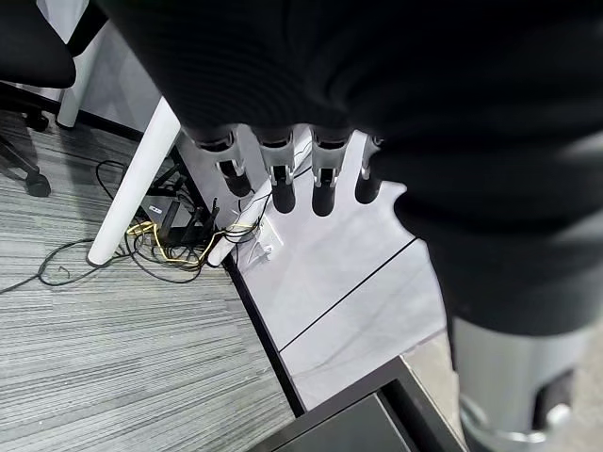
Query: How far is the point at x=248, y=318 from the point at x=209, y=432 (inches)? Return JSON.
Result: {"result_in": 14.6}
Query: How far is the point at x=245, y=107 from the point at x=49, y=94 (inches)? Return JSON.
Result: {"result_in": 53.9}
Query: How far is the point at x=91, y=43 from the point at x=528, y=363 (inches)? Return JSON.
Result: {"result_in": 51.8}
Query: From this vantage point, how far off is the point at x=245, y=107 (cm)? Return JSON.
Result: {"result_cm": 6.9}
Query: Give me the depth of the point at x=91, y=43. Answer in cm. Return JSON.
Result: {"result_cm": 92.1}
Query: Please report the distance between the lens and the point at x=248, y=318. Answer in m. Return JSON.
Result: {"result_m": 1.024}
